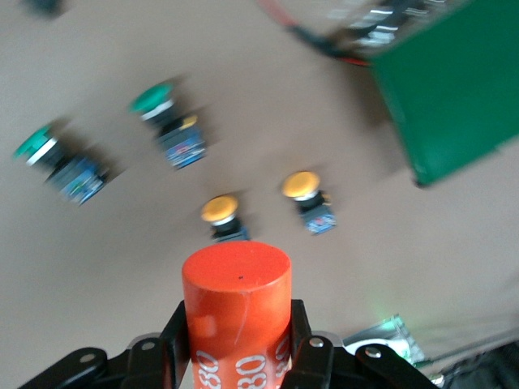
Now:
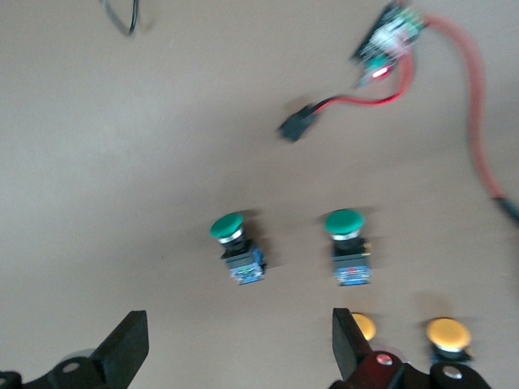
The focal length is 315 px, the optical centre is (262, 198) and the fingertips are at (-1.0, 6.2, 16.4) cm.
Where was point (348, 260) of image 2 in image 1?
[169, 139]
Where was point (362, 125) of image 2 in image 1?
out of view
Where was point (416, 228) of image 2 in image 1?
[233, 85]
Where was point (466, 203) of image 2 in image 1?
[267, 43]
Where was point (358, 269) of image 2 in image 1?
[186, 145]
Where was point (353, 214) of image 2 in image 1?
[159, 86]
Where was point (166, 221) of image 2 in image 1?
out of view
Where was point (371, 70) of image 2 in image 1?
out of view
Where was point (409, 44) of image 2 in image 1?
out of view
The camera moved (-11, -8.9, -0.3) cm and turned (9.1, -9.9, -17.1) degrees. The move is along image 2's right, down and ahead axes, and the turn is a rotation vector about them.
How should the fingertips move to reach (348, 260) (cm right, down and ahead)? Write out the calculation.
Same point in image 1: (169, 139)
Lens distortion: small
Without the rotation = (169, 139) rotated by (-9.1, 9.9, 17.1) degrees = (239, 175)
Shift in x = 239 - 348 = -109 px
Pixels from centre = 239 - 262 = -23 px
Depth = (focal length * move right - pixels from centre * move ahead) / shift = (315 * (-11) - (-23) * (-0.3)) / (-109) = (-3465 - 6.9) / (-109) = -3471.9 / (-109) = 31.9 cm
Right of the camera = (x - centre x) * depth / focal length = (348 - 262) * 31.9 / 315 = 8.7 cm
Down from the camera = (y - centre y) * depth / focal length = (260 - 198) * 31.9 / 315 = 6.3 cm
Offset = (right, down, depth) - fingertips = (8.7, 6.3, 31.9) - (-1.0, 6.2, 16.4) = (9.7, 0.1, 15.5) cm
Would closing now pinch that exact spot? no
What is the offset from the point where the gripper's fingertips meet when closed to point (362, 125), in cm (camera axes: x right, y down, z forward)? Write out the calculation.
Same point in image 1: out of view, so can't triangulate
Estimated depth: about 29.8 cm
Right of the camera = (x - centre x) * depth / focal length = (362 - 262) * 29.8 / 315 = 9.5 cm
Down from the camera = (y - centre y) * depth / focal length = (125 - 198) * 29.8 / 315 = -6.9 cm
Offset = (right, down, depth) - fingertips = (9.5, -6.9, 29.8) - (-1.0, 6.2, 16.4) = (10.5, -13.1, 13.4) cm
Would closing now pinch that exact spot? no
